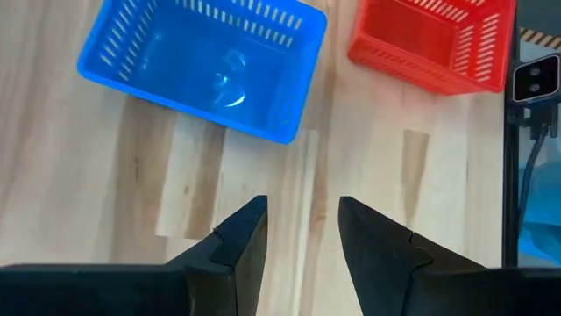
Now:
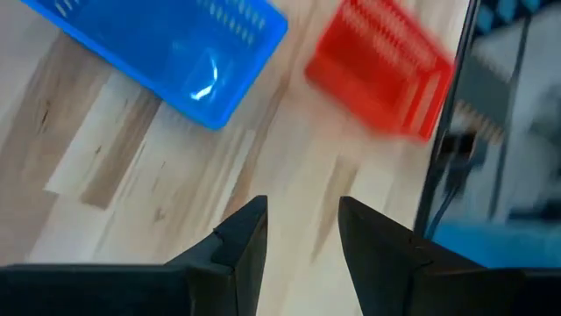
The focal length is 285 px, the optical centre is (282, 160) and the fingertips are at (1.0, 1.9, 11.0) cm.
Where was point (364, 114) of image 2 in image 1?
[421, 80]
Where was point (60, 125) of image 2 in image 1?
[150, 177]
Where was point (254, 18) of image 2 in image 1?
[290, 21]
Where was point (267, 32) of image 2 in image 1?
[307, 30]
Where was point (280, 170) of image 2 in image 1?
[350, 162]
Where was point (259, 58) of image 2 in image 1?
[306, 59]
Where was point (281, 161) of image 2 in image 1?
[350, 152]
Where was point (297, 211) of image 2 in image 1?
[378, 197]
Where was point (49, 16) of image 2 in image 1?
[115, 85]
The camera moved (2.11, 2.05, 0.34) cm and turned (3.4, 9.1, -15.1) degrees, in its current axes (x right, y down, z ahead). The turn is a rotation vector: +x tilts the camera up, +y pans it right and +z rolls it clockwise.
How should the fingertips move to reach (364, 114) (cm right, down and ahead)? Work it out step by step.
In image 1: (421, 80)
Lens distortion: small
Corrected for the turn = (421, 80) rotated by (-3.4, -9.1, 15.1) degrees = (380, 133)
Parallax in y = 133 - 114 = 19 px
Pixels from centre = 133 - 160 = -27 px
Depth = (focal length × move down - pixels from centre × move ahead) / parallax = (285 × 2.05 - (-27) × 0.34) / 19 = (584.25 - (-9.18)) / 19 = 593.43 / 19 = 31.2 cm
Right of the camera = (x - centre x) × depth / focal length = (364 - 282) × 31.2 / 285 = 9.0 cm
Down from the camera = (y - centre y) × depth / focal length = (114 - 160) × 31.2 / 285 = -5.0 cm
From the fingertips = (right, down, depth) - fingertips = (9.0, -5.0, 31.2) - (1.0, 1.9, 11.0) = (8.0, -6.9, 20.2) cm
Between the fingers? no
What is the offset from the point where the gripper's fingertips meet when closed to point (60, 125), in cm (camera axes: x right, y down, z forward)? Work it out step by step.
In image 1: (150, 177)
Lens distortion: small, but there's too little parallax to triangulate reliably
Depth ≈ 21.7 cm
Right of the camera ≈ -17.2 cm
Down from the camera ≈ -2.7 cm
From the fingertips = (right, down, depth) - fingertips = (-17.2, -2.7, 21.7) - (1.0, 1.9, 11.0) = (-18.2, -4.6, 10.7) cm
Between the fingers? no
